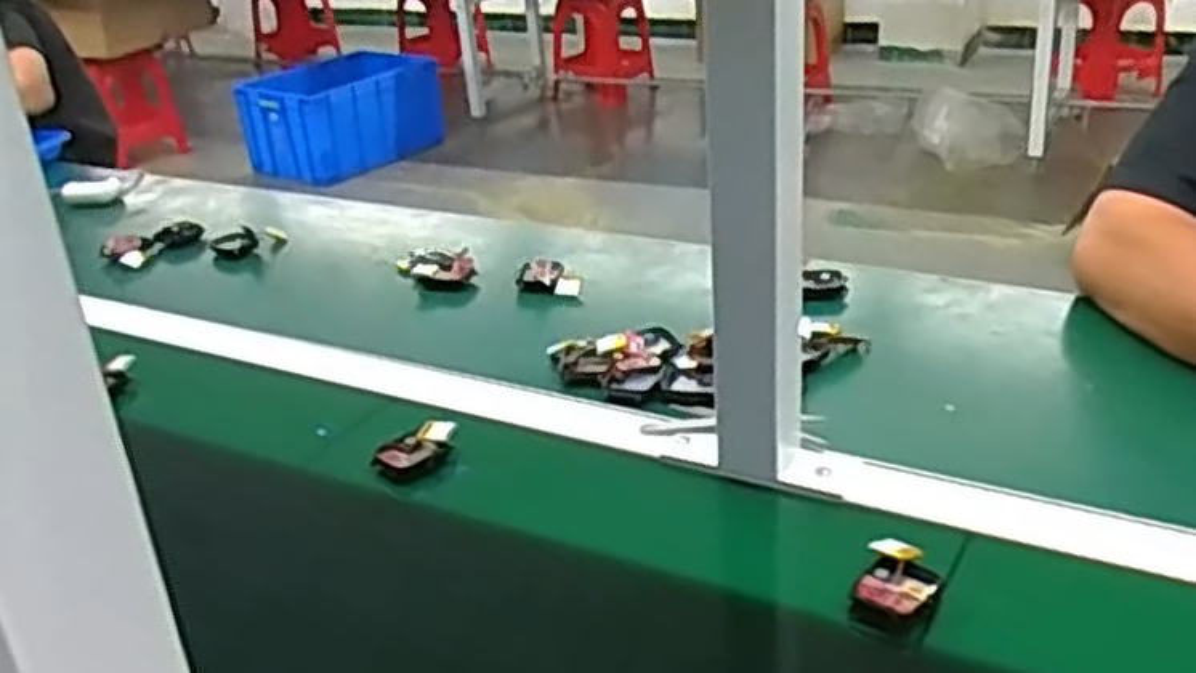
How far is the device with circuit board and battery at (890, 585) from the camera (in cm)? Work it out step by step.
Edge pixels: (911, 543), (882, 630)
Actual span ≈ 4.7 cm
Span in pixels = √((911 - 882)² + (630 - 543)²) = 92 px
Focal length ≈ 1160 px
Distance = focal length × actual span / span in pixels = 1160 × 4.7 / 92 = 59.3 cm
